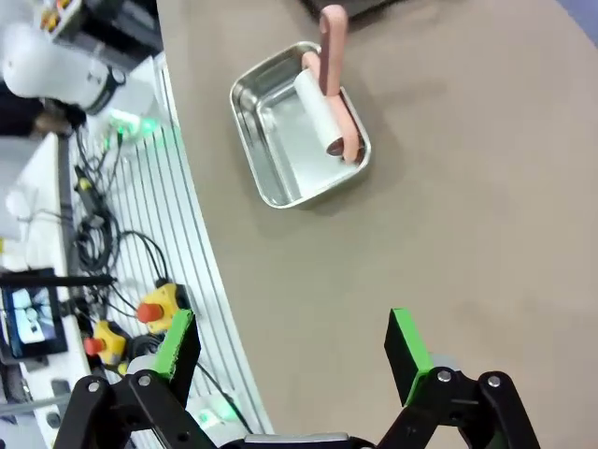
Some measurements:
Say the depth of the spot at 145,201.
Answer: Close to 707 millimeters.
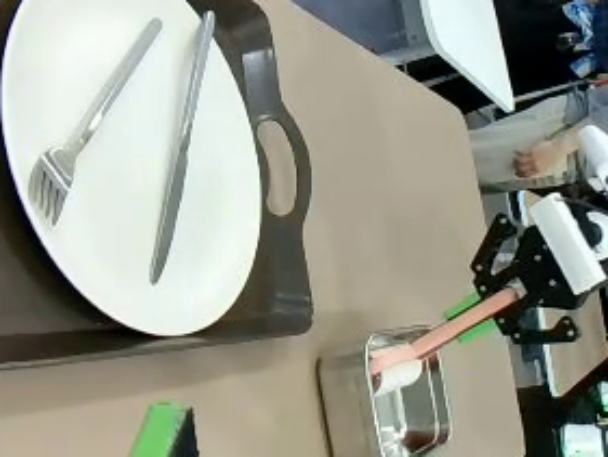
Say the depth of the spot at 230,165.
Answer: Close to 595 millimeters.
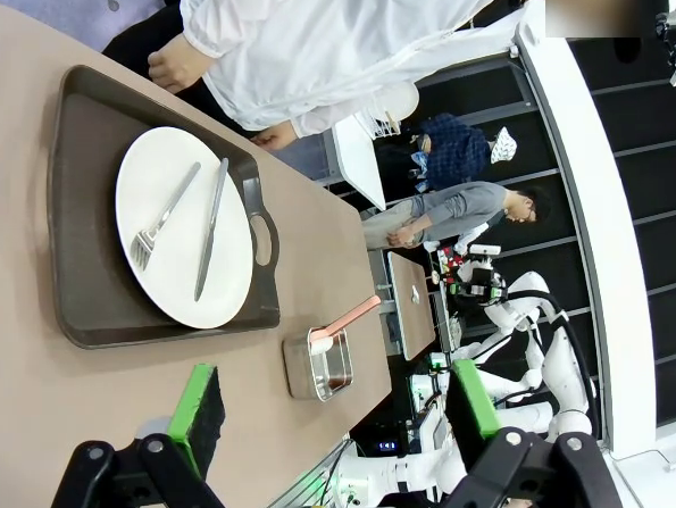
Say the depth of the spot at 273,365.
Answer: Close to 631 millimeters.
